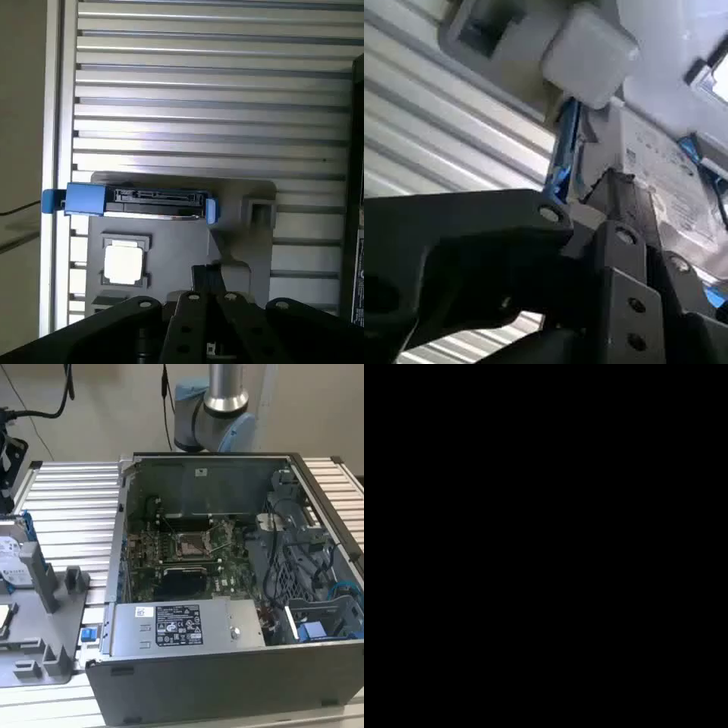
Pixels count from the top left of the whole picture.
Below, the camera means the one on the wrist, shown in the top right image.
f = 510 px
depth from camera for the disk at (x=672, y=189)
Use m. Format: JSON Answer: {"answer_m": 0.263}
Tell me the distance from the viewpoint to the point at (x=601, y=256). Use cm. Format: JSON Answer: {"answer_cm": 10.1}
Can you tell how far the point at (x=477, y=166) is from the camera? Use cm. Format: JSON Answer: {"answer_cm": 37.2}
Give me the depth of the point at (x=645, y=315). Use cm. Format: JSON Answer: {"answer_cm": 8.6}
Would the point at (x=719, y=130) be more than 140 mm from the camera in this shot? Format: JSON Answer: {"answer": true}
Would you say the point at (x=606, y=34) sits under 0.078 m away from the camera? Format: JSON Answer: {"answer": false}
